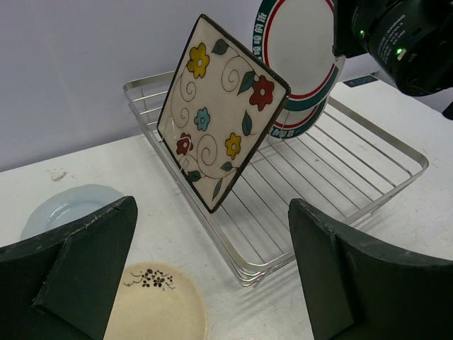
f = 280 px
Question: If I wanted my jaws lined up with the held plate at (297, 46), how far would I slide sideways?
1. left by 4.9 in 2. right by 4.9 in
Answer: 2.

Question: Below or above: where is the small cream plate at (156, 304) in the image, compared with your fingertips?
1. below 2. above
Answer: 1.

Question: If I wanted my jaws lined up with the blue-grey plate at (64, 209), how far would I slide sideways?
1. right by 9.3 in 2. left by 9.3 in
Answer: 2.

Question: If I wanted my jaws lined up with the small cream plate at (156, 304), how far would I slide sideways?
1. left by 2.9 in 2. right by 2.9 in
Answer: 1.

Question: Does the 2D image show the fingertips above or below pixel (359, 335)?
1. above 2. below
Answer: 1.

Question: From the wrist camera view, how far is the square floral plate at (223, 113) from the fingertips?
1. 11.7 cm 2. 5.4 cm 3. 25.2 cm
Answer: 3.

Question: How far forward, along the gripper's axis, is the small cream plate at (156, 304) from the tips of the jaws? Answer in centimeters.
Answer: 0.6 cm

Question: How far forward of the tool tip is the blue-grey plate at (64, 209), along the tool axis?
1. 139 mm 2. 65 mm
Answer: 1.

